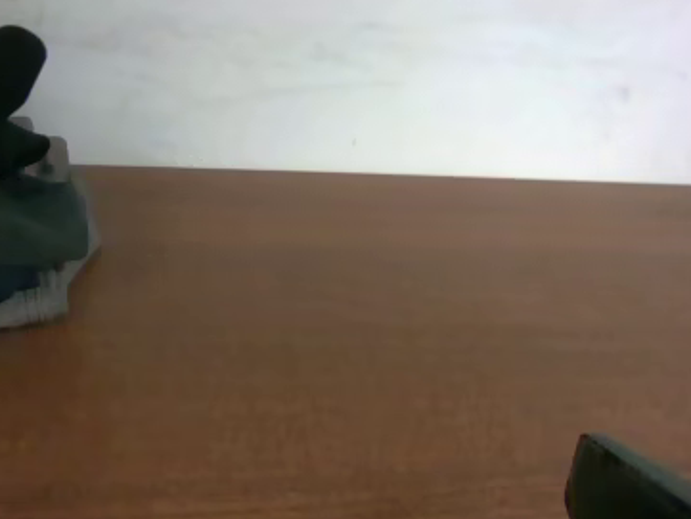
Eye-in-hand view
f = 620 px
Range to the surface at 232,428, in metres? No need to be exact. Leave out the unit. 0.32
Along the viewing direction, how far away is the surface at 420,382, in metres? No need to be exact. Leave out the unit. 0.38
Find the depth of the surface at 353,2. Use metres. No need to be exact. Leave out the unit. 0.55
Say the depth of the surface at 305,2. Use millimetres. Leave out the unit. 547
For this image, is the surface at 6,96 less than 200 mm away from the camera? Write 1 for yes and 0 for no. 0
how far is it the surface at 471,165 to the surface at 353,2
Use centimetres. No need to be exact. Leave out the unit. 21
